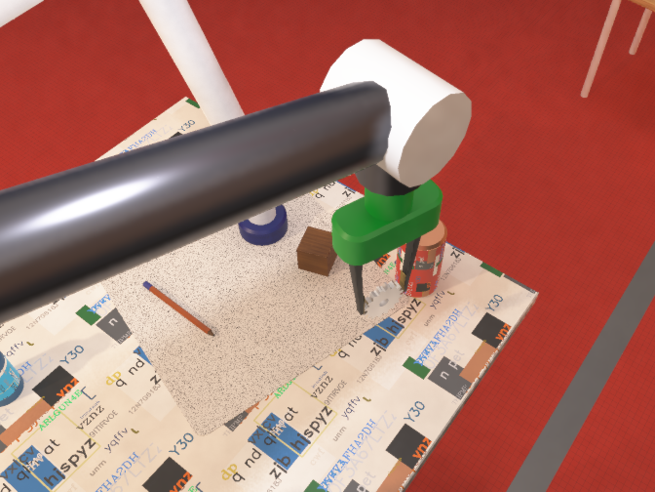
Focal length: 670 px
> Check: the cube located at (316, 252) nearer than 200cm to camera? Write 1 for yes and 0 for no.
1
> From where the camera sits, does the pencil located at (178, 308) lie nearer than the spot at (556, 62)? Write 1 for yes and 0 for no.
1
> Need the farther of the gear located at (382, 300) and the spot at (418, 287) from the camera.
the spot at (418, 287)
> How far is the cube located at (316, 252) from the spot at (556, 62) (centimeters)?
about 206.8cm
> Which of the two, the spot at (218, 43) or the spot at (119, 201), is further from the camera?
the spot at (218, 43)
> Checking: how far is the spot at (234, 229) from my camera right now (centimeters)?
about 107.1cm
